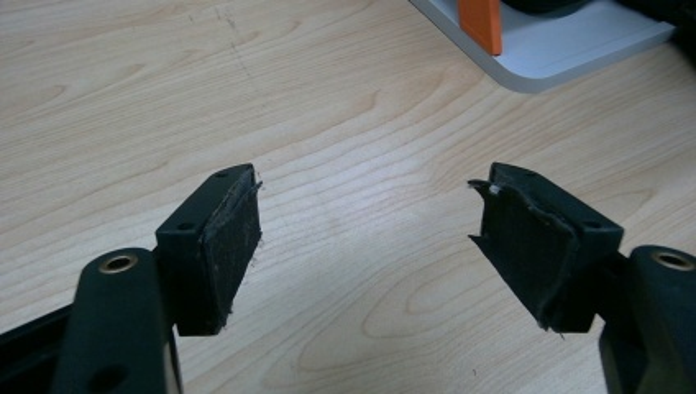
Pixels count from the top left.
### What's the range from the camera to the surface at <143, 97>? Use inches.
Approximately 9.0 inches.

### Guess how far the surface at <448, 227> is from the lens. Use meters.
The camera is 0.180 meters from the surface at <448, 227>.

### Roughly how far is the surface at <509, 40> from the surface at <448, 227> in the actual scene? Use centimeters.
It comes to 15.7 centimeters.

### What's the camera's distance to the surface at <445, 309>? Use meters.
0.158 meters or so.

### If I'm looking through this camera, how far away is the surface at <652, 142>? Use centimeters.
Around 21.2 centimeters.

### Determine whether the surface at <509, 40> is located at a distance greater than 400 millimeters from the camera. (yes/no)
No.

